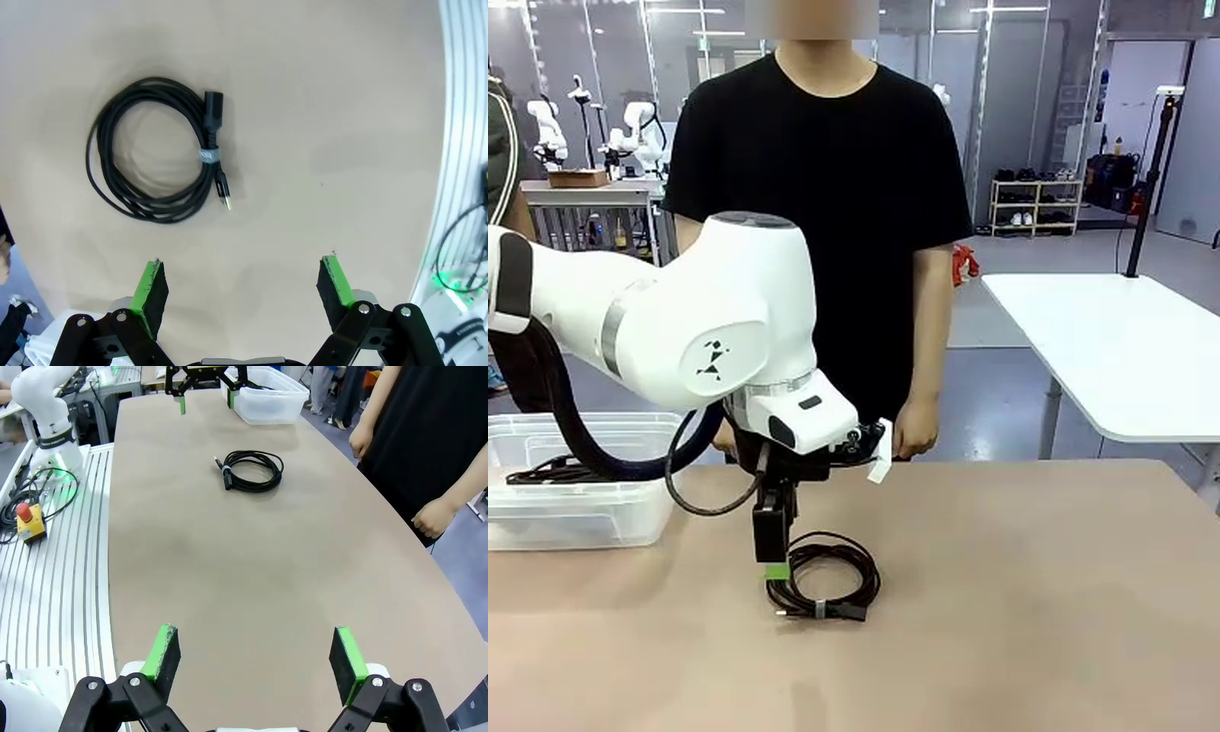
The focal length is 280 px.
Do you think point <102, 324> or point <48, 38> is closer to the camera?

Point <102, 324>

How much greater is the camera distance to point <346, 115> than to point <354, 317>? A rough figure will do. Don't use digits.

Fifteen centimetres

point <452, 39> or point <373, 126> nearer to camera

Point <373, 126>

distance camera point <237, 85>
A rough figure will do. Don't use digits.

Twenty-four centimetres

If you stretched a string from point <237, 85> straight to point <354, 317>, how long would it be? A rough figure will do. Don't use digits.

Twenty-one centimetres

